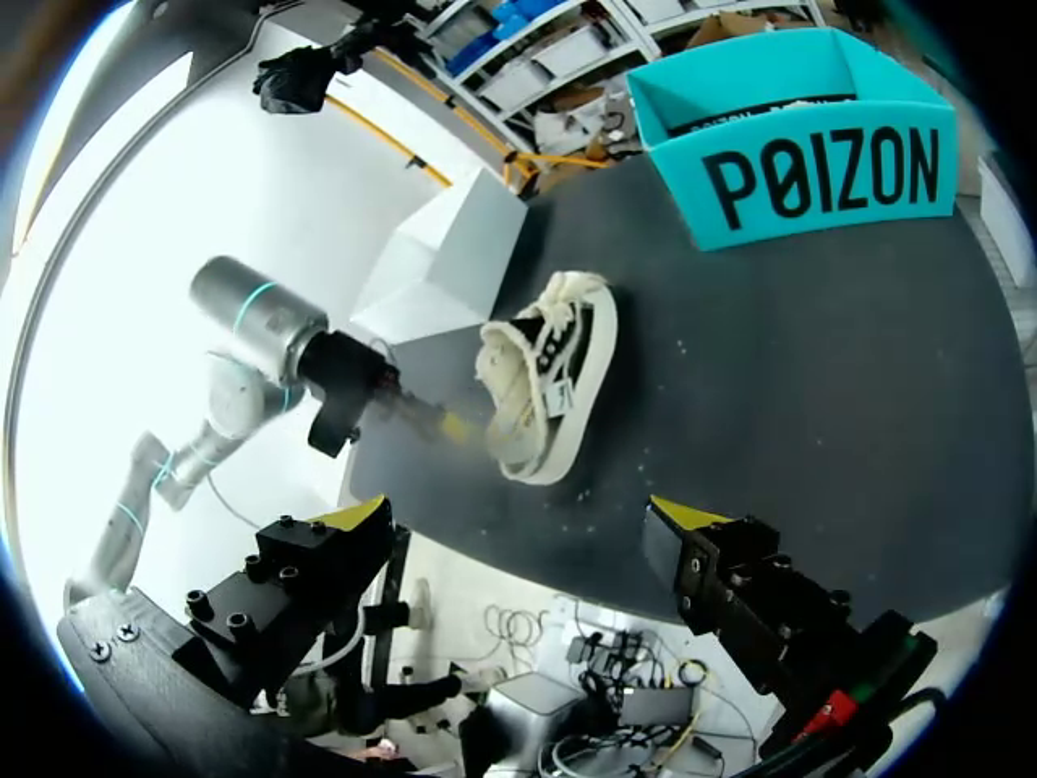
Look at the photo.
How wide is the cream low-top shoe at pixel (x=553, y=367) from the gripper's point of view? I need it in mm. 142 mm
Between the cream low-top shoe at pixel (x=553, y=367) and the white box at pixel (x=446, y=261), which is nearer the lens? the cream low-top shoe
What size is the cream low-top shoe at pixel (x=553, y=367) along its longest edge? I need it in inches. 9.4 in
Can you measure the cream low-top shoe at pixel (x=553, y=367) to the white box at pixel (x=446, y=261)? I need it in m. 0.296 m
